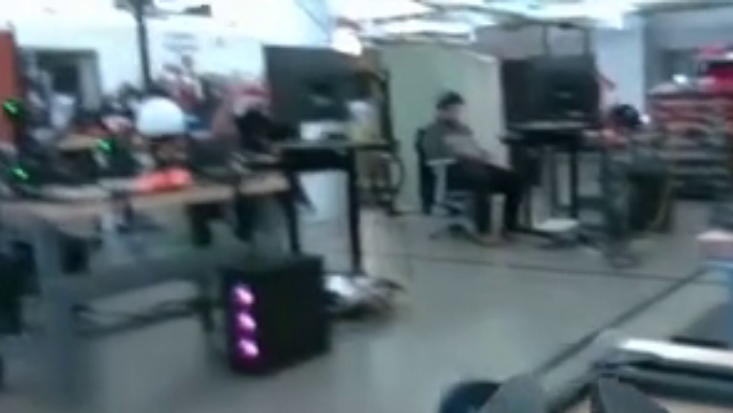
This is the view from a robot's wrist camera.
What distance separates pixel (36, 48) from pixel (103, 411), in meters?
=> approx 2.284m
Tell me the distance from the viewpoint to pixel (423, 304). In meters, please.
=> Pixel (423, 304) sits about 4.907m away.
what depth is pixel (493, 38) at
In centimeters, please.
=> Roughly 580.0cm from the viewpoint.
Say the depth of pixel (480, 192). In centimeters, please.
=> It's 590.6cm away.
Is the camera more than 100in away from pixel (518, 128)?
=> Yes.
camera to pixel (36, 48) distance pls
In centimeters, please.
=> Roughly 488.7cm from the viewpoint.
